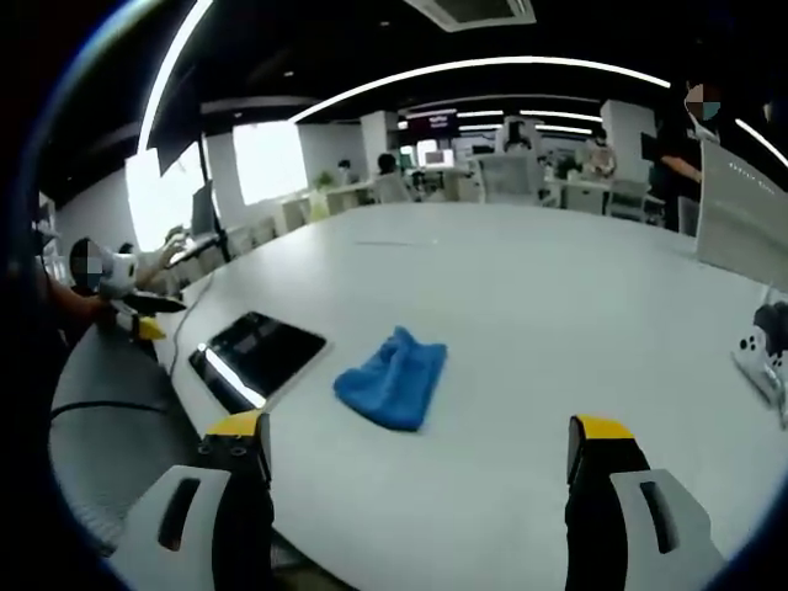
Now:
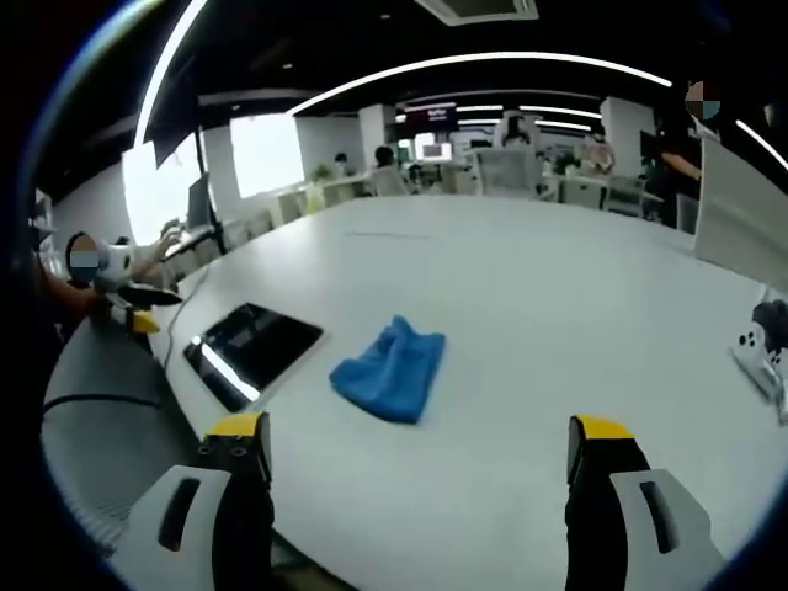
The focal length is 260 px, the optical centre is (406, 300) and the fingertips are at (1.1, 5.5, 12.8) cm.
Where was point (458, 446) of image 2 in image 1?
[458, 453]
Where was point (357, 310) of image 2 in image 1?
[360, 320]
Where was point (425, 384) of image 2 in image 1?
[426, 394]
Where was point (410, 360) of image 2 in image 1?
[411, 370]
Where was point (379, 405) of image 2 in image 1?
[381, 414]
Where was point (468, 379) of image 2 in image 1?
[468, 388]
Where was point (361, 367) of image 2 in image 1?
[363, 377]
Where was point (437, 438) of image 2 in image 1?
[438, 446]
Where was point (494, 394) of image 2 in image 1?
[493, 402]
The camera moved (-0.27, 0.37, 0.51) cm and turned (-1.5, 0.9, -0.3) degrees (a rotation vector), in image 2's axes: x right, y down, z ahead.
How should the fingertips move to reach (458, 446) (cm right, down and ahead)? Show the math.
Match in image 1: (458, 453)
Lens distortion: too large to triangulate
Depth ≈ 17.4 cm
Right of the camera ≈ 4.0 cm
Down from the camera ≈ 11.2 cm
From the fingertips = (right, down, depth) − fingertips = (4.0, 11.2, 17.4) − (1.1, 5.5, 12.8) = (2.9, 5.7, 4.6) cm
Would closing now pinch that exact spot? no
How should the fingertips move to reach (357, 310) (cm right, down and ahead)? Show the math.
Match in image 1: (360, 320)
Lens distortion: small
Without the rotation = (360, 320) rotated by (1.5, -0.9, 0.3) degrees = (356, 313)
Disparity in y = 313 − 310 = 3 px, too small to triangulate
Depth ≈ 35.3 cm
Right of the camera = (x − centre x) × depth ÷ focal length = (357 − 406) × 35.3 ÷ 260 = -6.7 cm
Down from the camera = (y − centre y) × depth ÷ focal length = (310 − 300) × 35.3 ÷ 260 = 1.4 cm
From the fingertips = (right, down, depth) − fingertips = (-6.7, 1.4, 35.3) − (1.1, 5.5, 12.8) = (-7.8, -4.1, 22.5) cm
Would closing now pinch that exact spot? no
